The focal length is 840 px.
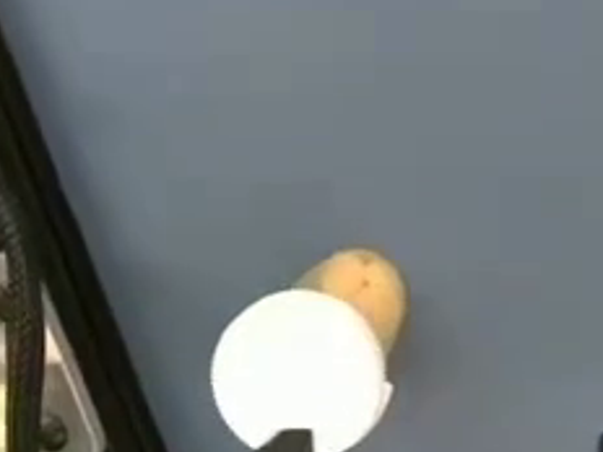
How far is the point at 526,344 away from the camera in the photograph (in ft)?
0.584

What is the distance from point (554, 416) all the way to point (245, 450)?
0.240 ft

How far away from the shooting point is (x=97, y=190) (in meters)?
0.199

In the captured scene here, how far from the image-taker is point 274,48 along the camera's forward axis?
18.2 cm

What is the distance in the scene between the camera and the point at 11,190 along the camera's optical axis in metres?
0.185

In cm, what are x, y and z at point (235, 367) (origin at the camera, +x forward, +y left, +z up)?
(13.2, 1.0, -2.2)

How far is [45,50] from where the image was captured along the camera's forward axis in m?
0.196

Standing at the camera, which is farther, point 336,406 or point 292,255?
point 292,255

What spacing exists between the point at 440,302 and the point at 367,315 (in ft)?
0.100

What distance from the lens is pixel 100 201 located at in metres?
0.199

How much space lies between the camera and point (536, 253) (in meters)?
0.174

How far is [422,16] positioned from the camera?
0.173m

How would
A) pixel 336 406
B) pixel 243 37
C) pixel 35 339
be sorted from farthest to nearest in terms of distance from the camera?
1. pixel 243 37
2. pixel 35 339
3. pixel 336 406

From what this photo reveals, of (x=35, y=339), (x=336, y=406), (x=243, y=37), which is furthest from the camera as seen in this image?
(x=243, y=37)

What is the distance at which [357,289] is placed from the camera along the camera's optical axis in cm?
16.5

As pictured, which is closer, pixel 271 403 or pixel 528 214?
pixel 271 403

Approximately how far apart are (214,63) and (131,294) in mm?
57

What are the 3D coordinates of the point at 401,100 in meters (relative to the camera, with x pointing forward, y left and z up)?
(0.177, -0.021, 0.026)

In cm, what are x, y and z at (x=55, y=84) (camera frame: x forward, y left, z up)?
(19.7, 5.4, 3.1)

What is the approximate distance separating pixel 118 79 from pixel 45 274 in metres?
0.045

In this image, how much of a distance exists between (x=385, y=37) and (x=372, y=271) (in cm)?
4.8

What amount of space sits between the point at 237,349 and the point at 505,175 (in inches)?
2.88

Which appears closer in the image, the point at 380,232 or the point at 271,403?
the point at 271,403
